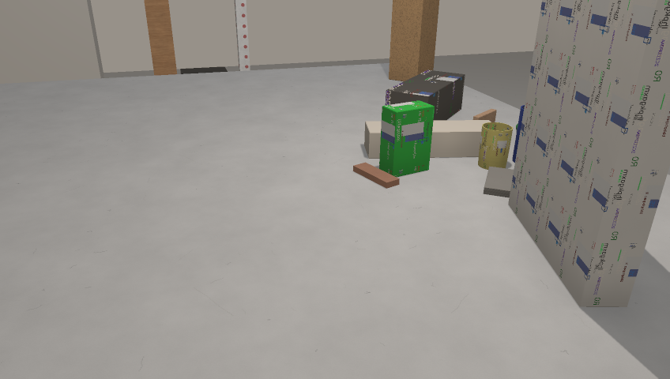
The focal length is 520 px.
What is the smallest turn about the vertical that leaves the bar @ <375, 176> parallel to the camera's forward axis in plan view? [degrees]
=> 36°
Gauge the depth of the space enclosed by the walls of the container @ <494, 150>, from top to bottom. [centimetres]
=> 4.6 cm
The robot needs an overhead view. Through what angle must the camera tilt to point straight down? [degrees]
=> 65°
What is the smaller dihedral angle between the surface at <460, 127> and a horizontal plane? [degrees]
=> 1°
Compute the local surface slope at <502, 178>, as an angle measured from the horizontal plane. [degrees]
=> 0°
